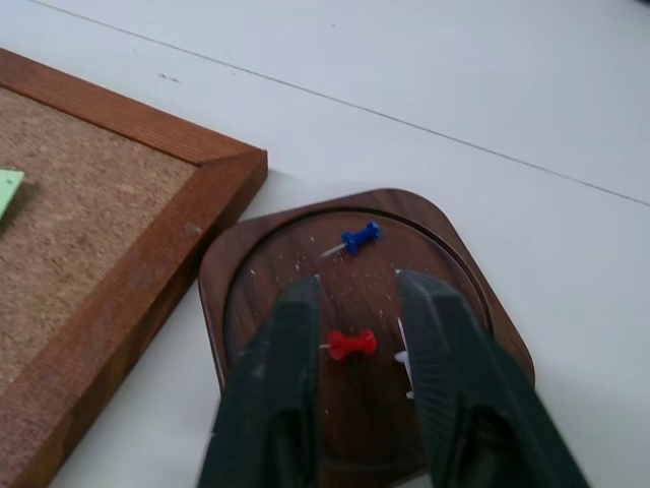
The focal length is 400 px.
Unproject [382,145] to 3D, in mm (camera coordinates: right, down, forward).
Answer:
(28, -45, 180)

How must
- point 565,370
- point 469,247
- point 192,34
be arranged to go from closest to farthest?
point 565,370 → point 469,247 → point 192,34

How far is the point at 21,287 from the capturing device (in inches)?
4.61

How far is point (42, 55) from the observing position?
192 millimetres

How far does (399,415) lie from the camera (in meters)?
0.110

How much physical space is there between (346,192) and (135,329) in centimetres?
9.3

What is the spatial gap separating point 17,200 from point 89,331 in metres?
0.060

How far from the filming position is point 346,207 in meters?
0.146

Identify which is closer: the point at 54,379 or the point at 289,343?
the point at 289,343

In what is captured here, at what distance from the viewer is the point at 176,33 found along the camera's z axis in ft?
0.695

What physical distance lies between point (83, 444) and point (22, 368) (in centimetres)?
2.6

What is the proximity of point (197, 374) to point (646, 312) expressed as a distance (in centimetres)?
16.0

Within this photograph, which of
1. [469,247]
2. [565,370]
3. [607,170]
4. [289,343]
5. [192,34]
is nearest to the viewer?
[289,343]

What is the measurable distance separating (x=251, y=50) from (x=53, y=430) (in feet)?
0.622

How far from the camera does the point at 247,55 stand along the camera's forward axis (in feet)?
0.679

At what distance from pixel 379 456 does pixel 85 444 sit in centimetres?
7.9

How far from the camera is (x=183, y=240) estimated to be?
0.128 meters

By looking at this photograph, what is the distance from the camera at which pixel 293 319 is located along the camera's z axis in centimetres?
7.5

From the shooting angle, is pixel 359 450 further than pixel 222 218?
No

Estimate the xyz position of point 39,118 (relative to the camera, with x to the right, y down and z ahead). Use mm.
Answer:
(-111, -50, 155)

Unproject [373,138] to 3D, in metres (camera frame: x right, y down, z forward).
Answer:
(0.024, -0.049, 0.182)

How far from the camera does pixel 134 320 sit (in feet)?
0.370

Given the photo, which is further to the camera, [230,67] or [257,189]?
[230,67]
